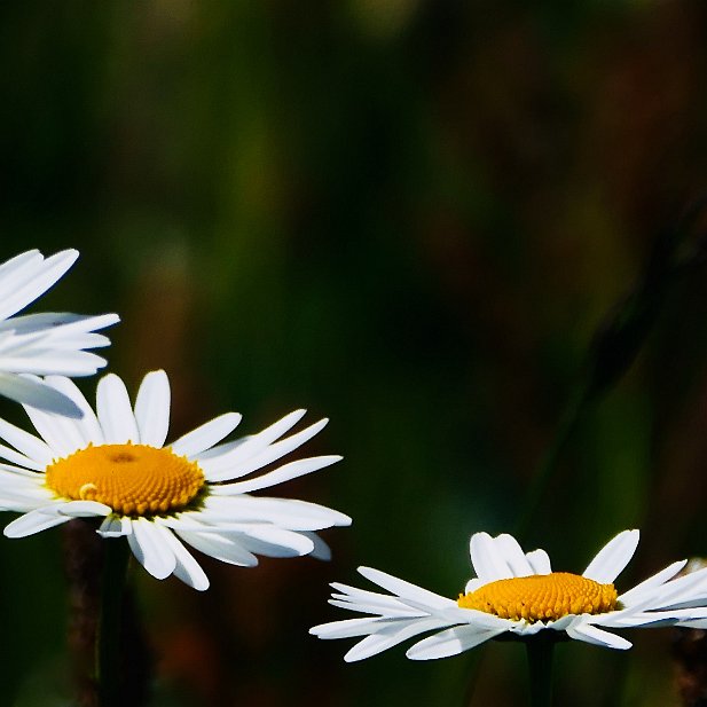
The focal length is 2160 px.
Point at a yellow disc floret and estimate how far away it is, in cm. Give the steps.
Location: (127, 478)
Edges: (46, 473), (204, 482)
Span in the image = sqrt((204 - 46)^2 + (482 - 473)^2) = 158 px
Real span: about 1.7 cm
Depth = focal length * real span / span in the image = 2160 * 1.7 / 158 = 23.2 cm
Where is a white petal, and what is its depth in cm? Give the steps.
Location: (272, 511)
Edges: (204, 504), (350, 520)
Span in the image = sqrt((350 - 204)^2 + (520 - 504)^2) = 147 px
Real span: about 1.5 cm
Depth = focal length * real span / span in the image = 2160 * 1.5 / 147 = 22.0 cm
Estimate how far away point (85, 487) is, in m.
0.22
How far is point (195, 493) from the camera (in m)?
0.23
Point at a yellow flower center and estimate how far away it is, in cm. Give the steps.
Location: (542, 597)
Edges: (458, 599), (617, 595)
Span in the image = sqrt((617 - 458)^2 + (599 - 595)^2) = 159 px
Real span: about 1.5 cm
Depth = focal length * real span / span in the image = 2160 * 1.5 / 159 = 20.4 cm
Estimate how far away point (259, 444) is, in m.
0.24
